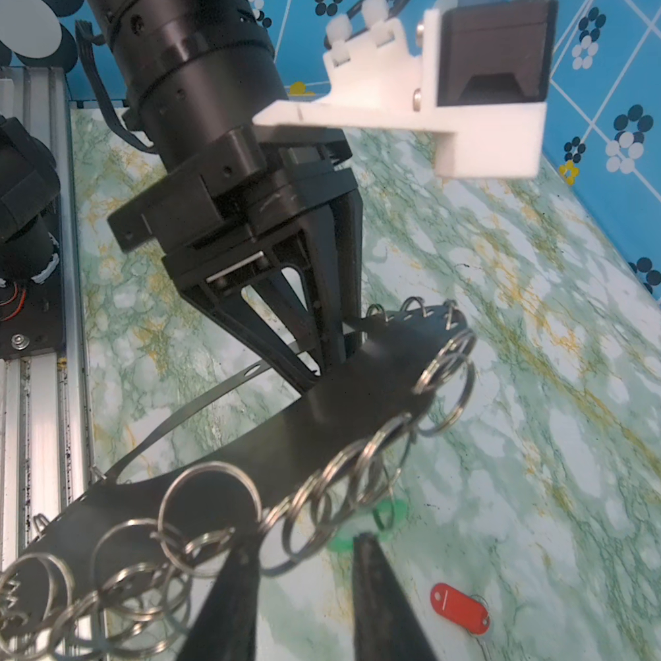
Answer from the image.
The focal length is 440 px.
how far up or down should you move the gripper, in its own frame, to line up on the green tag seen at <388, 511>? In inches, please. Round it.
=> For the arm to point straight at the green tag seen at <388, 511>, its up/down shift in the gripper's frame is 10 inches down.
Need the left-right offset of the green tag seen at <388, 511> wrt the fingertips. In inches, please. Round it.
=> Looks like 3 inches right.
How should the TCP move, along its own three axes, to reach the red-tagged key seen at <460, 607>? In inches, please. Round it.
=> The gripper should go 5 inches right, 11 inches down and 6 inches forward.
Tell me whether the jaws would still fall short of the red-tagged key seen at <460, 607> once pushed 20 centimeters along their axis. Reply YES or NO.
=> NO
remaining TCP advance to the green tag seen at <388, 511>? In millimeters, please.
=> 214 millimeters from the fingertips.
